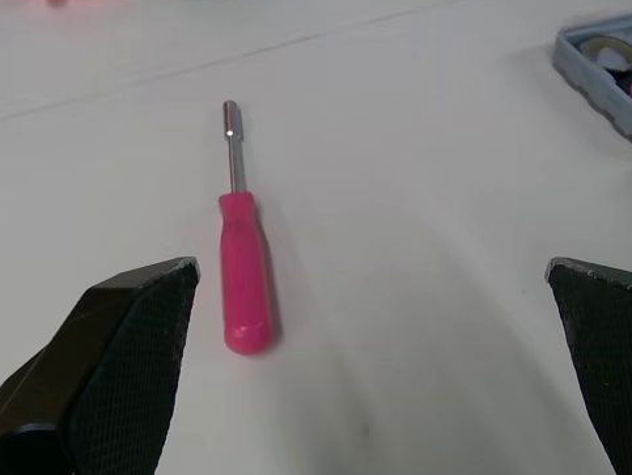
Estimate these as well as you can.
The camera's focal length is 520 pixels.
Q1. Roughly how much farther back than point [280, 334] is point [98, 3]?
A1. Depth difference is 18 centimeters.

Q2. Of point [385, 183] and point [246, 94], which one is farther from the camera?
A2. Probably point [246, 94].

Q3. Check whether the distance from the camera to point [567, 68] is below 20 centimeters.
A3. nope

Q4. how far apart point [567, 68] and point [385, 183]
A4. Around 16 centimeters, point to point.

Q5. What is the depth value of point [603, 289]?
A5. About 8 centimeters.

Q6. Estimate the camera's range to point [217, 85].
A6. Roughly 34 centimeters from the viewpoint.

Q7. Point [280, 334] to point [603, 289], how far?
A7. They're about 16 centimeters apart.

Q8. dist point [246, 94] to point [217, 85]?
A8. It comes to 2 centimeters.

